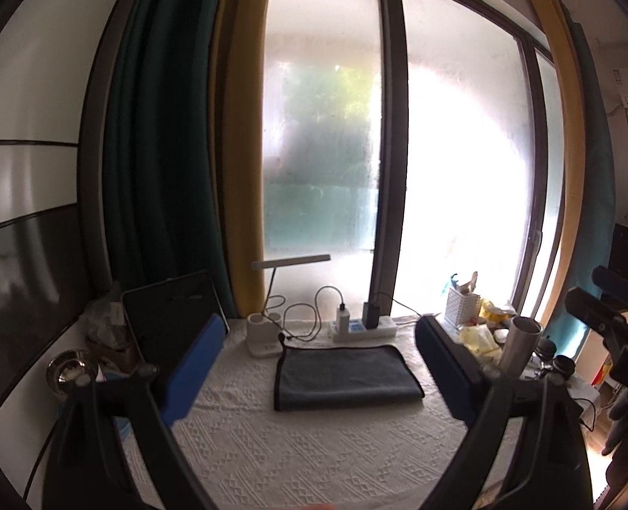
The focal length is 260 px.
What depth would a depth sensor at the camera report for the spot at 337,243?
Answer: The spot at 337,243 sits 0.832 m from the camera.
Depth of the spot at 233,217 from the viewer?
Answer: Measured from the camera, the spot at 233,217 is 0.593 m away.
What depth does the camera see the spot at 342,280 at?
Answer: From the lens, the spot at 342,280 is about 0.879 m away.
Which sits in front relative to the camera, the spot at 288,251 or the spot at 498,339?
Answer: Weighing the spot at 288,251 against the spot at 498,339 for camera distance, the nearer is the spot at 498,339.
